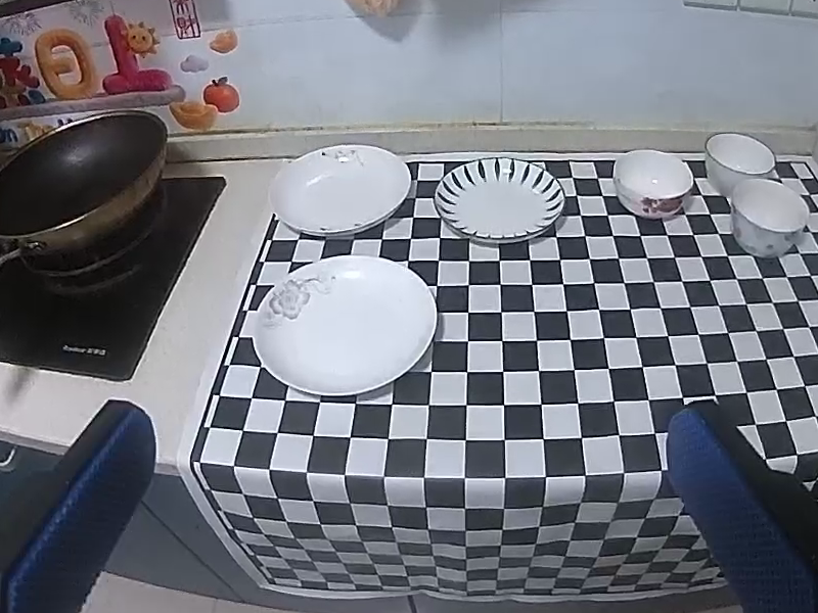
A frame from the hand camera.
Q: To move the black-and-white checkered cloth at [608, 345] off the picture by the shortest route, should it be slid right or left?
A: Right
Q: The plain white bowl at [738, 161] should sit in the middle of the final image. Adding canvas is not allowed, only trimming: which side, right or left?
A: Left
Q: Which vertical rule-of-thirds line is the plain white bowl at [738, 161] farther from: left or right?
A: Left
